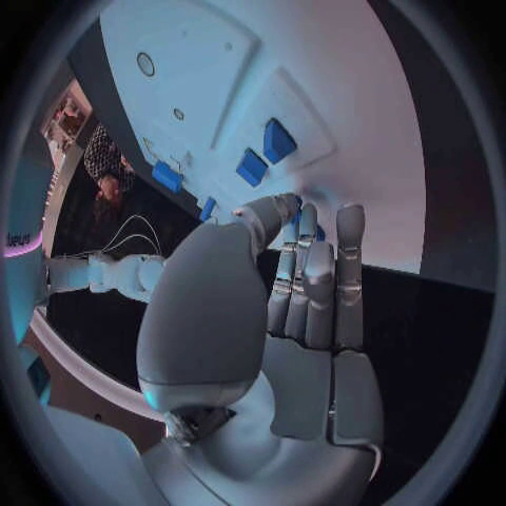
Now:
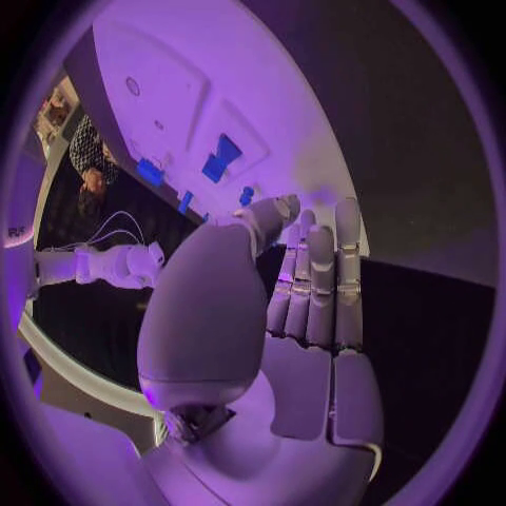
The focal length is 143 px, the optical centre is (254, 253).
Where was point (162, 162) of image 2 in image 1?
[182, 164]
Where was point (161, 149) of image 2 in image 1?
[181, 147]
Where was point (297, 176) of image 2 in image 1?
[365, 181]
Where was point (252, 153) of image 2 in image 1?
[312, 147]
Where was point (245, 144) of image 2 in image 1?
[303, 135]
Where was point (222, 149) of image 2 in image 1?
[273, 139]
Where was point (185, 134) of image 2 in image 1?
[213, 123]
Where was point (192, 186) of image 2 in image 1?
[216, 191]
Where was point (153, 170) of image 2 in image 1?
[170, 174]
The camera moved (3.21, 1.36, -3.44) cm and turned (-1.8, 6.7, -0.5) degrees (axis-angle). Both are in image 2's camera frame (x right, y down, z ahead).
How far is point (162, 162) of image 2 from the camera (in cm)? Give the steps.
Same point in image 1: (182, 164)
Lens distortion: too large to triangulate
Depth ≈ 18.4 cm
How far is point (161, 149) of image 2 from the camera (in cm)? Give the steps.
Same point in image 1: (181, 147)
Lens distortion: too large to triangulate
Depth ≈ 17.4 cm
